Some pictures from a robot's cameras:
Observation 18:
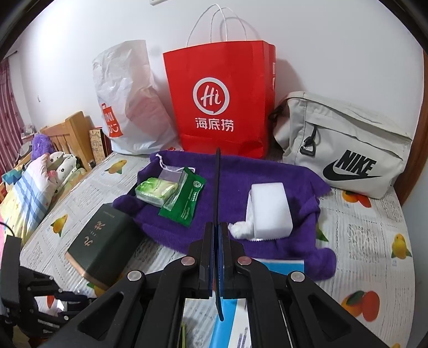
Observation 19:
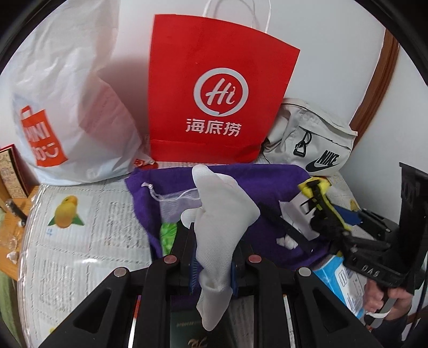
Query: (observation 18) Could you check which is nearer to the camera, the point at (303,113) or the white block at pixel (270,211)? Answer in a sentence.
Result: Comparing the point at (303,113) with the white block at pixel (270,211), the nearer to the camera is the white block at pixel (270,211).
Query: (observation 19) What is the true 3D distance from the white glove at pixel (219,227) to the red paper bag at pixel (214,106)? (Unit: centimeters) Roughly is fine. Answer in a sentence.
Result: The straight-line distance between the white glove at pixel (219,227) and the red paper bag at pixel (214,106) is 21 cm.
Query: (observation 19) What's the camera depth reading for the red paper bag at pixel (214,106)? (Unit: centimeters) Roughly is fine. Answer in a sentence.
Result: Seen from the camera, the red paper bag at pixel (214,106) lies at a depth of 24 cm.
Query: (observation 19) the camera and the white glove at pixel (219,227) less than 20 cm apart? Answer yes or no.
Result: Yes
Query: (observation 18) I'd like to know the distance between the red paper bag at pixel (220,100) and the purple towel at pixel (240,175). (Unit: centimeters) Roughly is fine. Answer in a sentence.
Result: In the real scene, the red paper bag at pixel (220,100) and the purple towel at pixel (240,175) are separated by 16 cm, point to point.
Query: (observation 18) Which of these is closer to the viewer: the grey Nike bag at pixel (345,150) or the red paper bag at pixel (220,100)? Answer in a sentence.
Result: Of the grey Nike bag at pixel (345,150) and the red paper bag at pixel (220,100), the one in front from the camera's view is the grey Nike bag.
